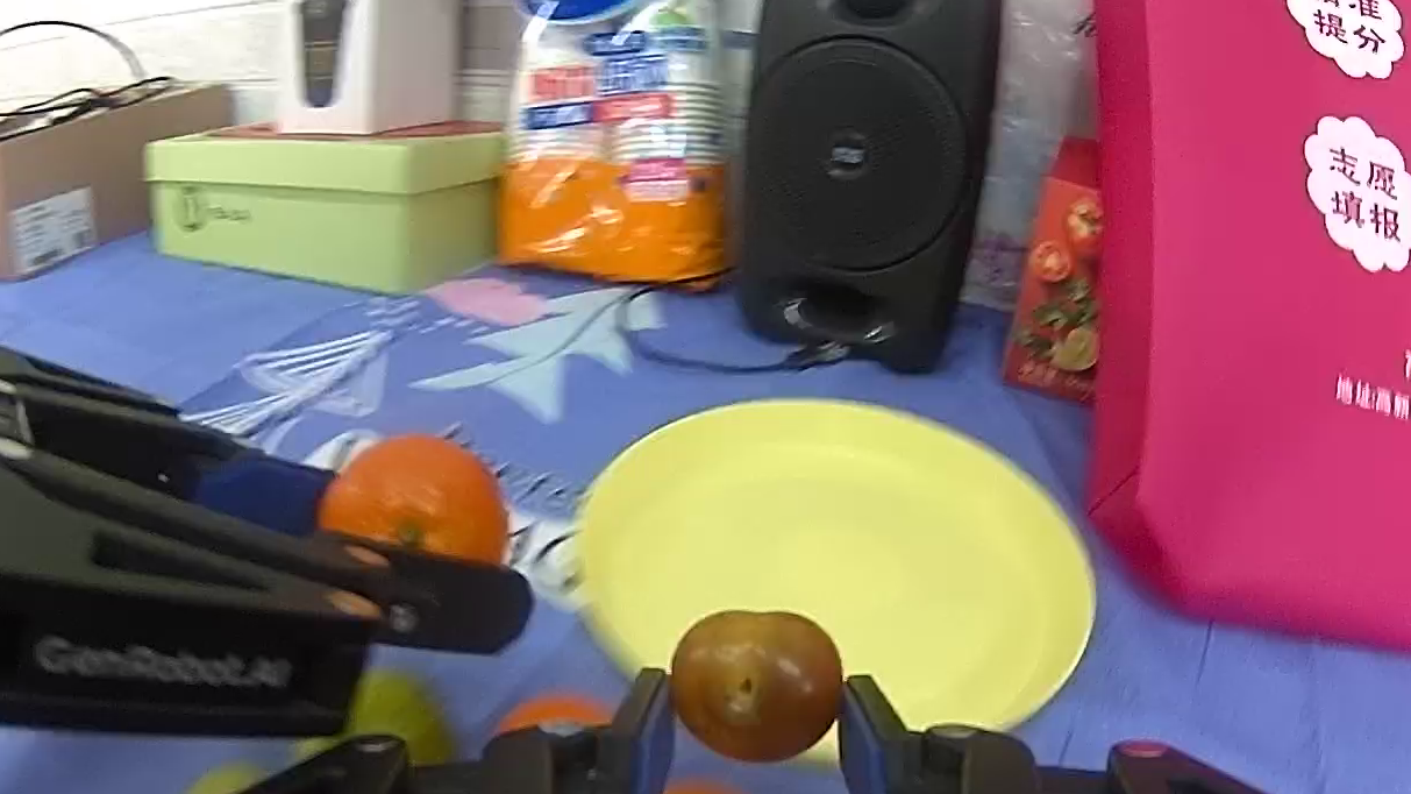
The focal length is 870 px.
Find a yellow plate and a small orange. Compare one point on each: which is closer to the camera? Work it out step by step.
Yellow plate: at (946, 578), depth ≈ 31.9 cm
Small orange: at (428, 494), depth ≈ 17.3 cm
Compare the depths: 17.3 < 31.9
Answer: small orange
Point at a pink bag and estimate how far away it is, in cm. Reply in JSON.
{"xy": [1379, 362], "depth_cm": 28.7}
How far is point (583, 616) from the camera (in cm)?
29.2
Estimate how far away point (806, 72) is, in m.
0.399
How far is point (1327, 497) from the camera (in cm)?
28.6
